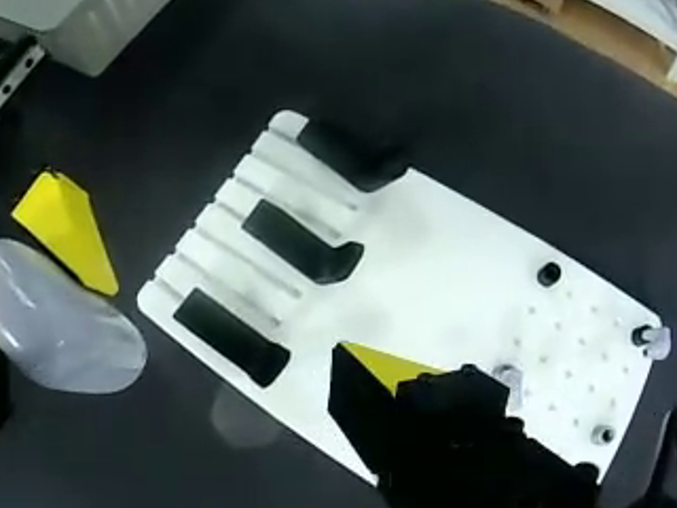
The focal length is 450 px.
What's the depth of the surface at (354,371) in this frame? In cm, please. The depth is 10.3 cm.
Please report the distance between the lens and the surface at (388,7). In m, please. 0.324 m from the camera.
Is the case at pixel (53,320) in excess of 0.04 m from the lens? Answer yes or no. yes
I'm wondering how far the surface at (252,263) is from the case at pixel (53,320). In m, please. Approximately 0.157 m.
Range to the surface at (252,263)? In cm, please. Maybe 24.9 cm.
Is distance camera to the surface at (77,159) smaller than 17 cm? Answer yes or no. no
